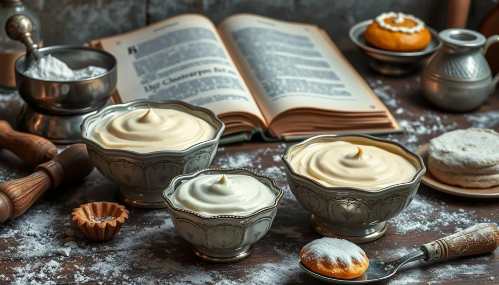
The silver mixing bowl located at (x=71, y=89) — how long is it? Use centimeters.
10.0 centimetres
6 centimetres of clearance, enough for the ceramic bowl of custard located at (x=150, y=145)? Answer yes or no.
No
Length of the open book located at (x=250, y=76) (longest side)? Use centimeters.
35.6 centimetres
